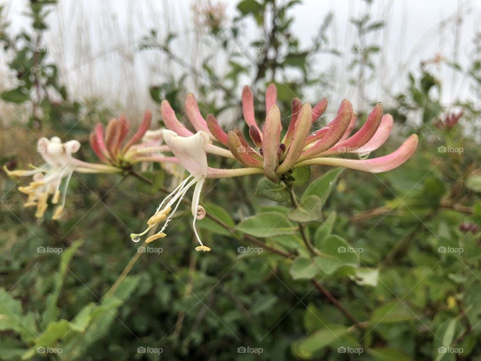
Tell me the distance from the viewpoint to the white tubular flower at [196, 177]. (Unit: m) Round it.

It's 0.13 metres away.

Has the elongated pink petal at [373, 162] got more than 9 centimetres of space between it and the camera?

yes

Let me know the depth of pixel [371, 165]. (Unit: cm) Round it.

Estimated at 13 centimetres.

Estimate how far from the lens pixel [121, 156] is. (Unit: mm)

About 183 millimetres from the camera.

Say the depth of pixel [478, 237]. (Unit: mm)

Depth: 195 millimetres.

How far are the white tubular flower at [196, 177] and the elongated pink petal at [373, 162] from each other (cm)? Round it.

It comes to 5 centimetres.

